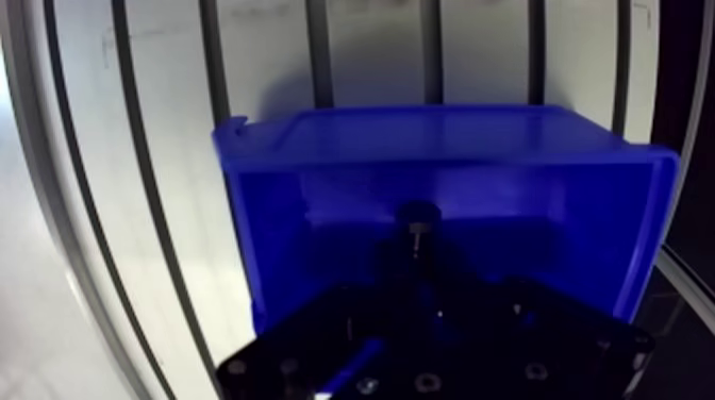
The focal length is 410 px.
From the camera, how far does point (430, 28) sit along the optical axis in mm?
167

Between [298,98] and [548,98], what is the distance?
11.9 cm

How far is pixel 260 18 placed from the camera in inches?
6.56

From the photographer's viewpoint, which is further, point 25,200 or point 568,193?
point 25,200

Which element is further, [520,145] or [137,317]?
[137,317]

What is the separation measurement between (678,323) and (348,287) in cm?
213.6

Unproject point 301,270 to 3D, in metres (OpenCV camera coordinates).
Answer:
(-0.020, 0.033, 0.201)

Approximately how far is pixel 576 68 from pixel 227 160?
6.38 inches

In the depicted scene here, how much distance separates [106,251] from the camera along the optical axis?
231mm

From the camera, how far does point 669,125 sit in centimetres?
102.9

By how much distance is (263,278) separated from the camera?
0.178 m

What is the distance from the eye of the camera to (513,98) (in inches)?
6.86

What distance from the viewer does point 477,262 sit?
0.199 metres

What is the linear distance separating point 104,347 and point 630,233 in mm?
328

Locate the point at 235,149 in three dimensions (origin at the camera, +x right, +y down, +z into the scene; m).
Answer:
(-0.034, -0.017, 0.126)

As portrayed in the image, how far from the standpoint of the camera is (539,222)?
19.6 centimetres

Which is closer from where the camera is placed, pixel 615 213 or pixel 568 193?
pixel 615 213
